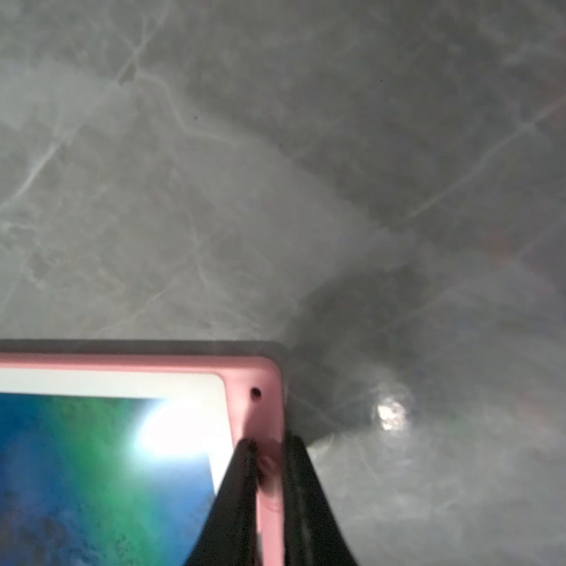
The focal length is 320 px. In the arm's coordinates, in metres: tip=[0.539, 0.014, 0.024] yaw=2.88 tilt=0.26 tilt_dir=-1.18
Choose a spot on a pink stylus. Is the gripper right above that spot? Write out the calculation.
Pink stylus: pixel (271, 495)
Spot straight below the gripper: (252, 460)
Offset right in the image ≈ 0.006 m
Offset up in the image ≈ -0.013 m
Image right, in the arm's axes = (cos(yaw), sin(yaw)) = (cos(2.88), sin(2.88)) = (-0.966, 0.259)
Image up, in the arm's axes = (-sin(yaw), cos(yaw)) = (-0.259, -0.966)
Move = offset right × image right + offset up × image up = 0.006 × (-0.966, 0.259) + (-0.013) × (-0.259, -0.966) = (-0.002, 0.014) m
Goal = tip + move = (0.539, 0.014) + (-0.002, 0.014) = (0.537, 0.028) m
Length of the move = √((-0.002)² + 0.014²) = 0.014 m
Lined up (within 0.02 m)? 0.014 < 0.02, so yes
